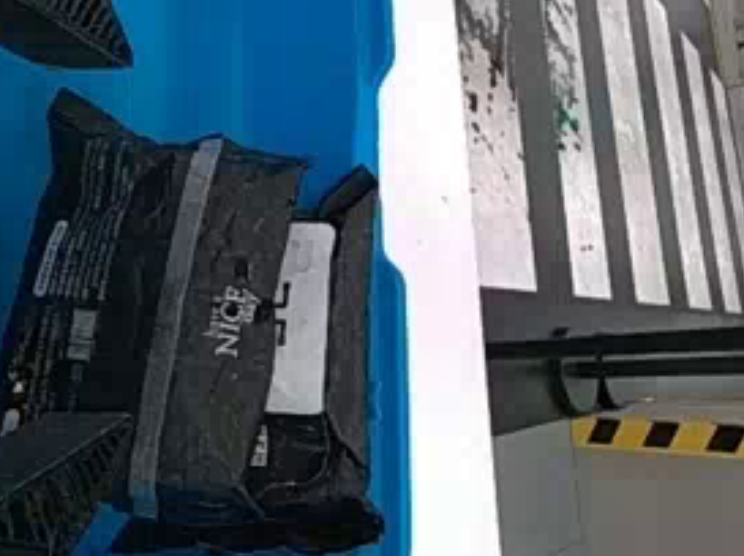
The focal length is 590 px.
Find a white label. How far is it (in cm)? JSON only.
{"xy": [303, 320], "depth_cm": 19.3}
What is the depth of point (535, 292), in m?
2.14
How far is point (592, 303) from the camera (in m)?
2.50
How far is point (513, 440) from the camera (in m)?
1.85
